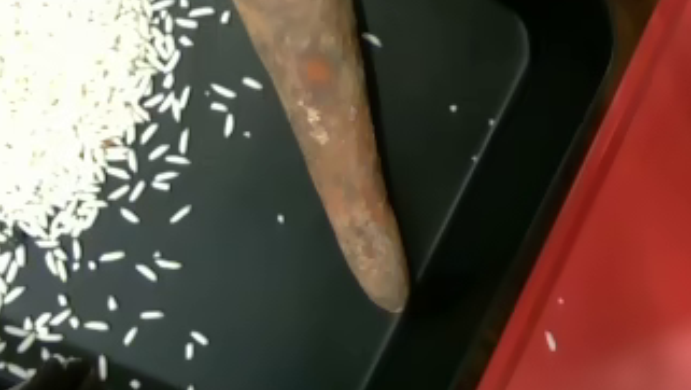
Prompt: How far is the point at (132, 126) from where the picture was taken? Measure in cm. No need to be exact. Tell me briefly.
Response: Estimated at 21 cm.

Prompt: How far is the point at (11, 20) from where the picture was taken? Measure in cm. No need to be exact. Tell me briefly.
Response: Estimated at 20 cm.

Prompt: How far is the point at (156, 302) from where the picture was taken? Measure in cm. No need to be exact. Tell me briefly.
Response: Estimated at 21 cm.

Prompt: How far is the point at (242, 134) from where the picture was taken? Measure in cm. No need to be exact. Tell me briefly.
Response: Estimated at 21 cm.

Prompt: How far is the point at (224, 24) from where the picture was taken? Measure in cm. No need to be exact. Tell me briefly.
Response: Estimated at 21 cm.

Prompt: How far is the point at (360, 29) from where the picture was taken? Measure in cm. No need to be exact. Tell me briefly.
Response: Estimated at 21 cm.

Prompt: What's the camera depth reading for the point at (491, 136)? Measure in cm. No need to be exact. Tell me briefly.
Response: About 22 cm from the camera.

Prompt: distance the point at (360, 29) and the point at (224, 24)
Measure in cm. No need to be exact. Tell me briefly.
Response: About 4 cm, straight-line.

